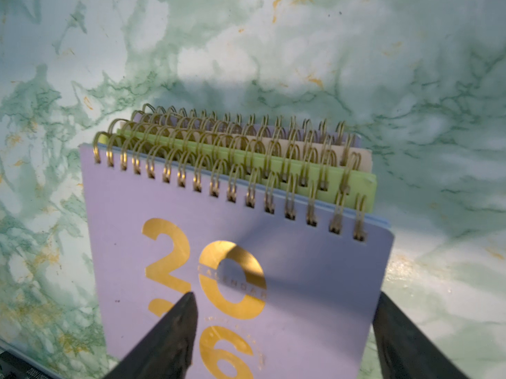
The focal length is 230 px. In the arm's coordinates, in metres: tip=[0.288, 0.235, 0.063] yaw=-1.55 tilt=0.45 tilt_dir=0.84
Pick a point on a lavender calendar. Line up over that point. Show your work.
Lavender calendar: pixel (309, 264)
Going straight down, the gripper lands at: (280, 303)
Error right in the picture ≈ 0.012 m
Error up in the picture ≈ 0.020 m
Picture right, in the arm's axes = (cos(yaw), sin(yaw)) = (cos(-1.55), sin(-1.55)) = (0.021, -1.000)
Picture up, in the arm's axes = (-sin(yaw), cos(yaw)) = (1.000, 0.021)
Move = error right * picture right + error up * picture up = 0.012 * (0.021, -1.000) + 0.020 * (1.000, 0.021) = (0.020, -0.012) m
Goal = tip + move = (0.288, 0.235) + (0.020, -0.012) = (0.308, 0.223) m
Distance to move = sqrt(0.020^2 + (-0.012)^2) = 0.023 m
Lined up before moving (within 0.02 m)? 0.023 >= 0.02, so no
